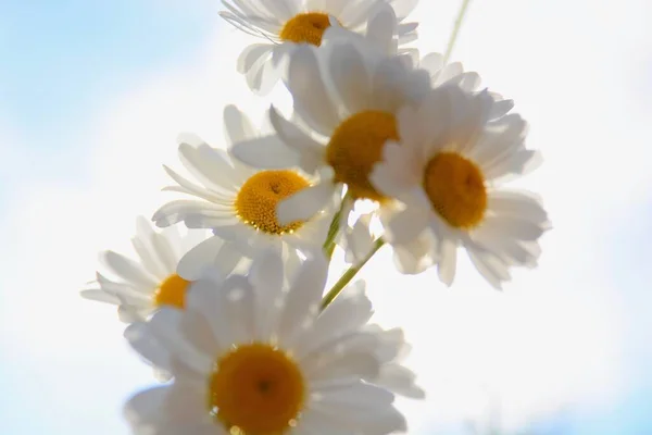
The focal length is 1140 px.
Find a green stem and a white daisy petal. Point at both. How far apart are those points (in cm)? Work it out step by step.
Green stem: at (350, 275), depth ≈ 21.3 cm
White daisy petal: at (311, 91), depth ≈ 20.4 cm
Difference across the image ≈ 3.4 cm
Depth difference = 21.3 − 20.4 = 0.9 cm
Distance = √(difference across the image² + depth difference²) = √(3.4² + 0.9²) = 3.5 cm
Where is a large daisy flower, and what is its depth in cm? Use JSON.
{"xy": [460, 186], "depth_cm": 20.1}
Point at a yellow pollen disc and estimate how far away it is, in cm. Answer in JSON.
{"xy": [360, 150], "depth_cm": 20.0}
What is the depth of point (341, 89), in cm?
20.4
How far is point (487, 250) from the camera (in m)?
0.202
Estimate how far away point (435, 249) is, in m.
0.196
